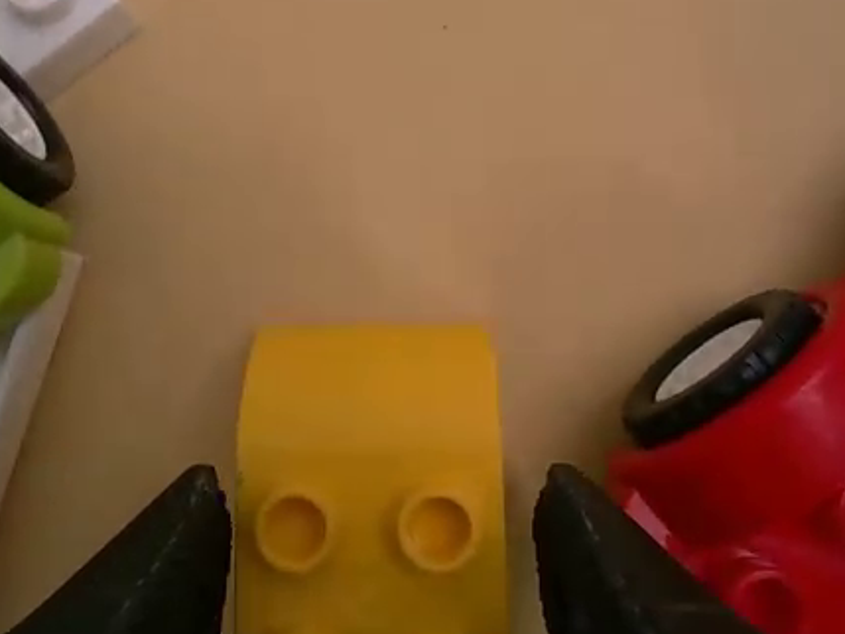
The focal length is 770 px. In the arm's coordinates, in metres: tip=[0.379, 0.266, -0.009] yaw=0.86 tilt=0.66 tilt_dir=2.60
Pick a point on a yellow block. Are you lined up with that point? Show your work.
Yellow block: at (369, 420)
Where the gripper would land if it went straight down: (377, 508)
Offset right in the picture ≈ 0.000 m
Offset up in the picture ≈ 0.011 m
Picture right, in the arm's axes = (cos(yaw), sin(yaw)) = (cos(0.86), sin(0.86)) = (0.652, 0.758)
Picture up, in the arm's axes = (-sin(yaw), cos(yaw)) = (-0.758, 0.652)
Move = offset right × picture right + offset up × picture up = 0.000 × (0.652, 0.758) + 0.011 × (-0.758, 0.652) = (-0.008, 0.007) m
Goal = tip + move = (0.379, 0.266) + (-0.008, 0.007) = (0.371, 0.273) m
Distance to move = √((-0.008)² + 0.007²) = 0.011 m
Lined up (within 0.02 m)? 0.011 < 0.02, so yes
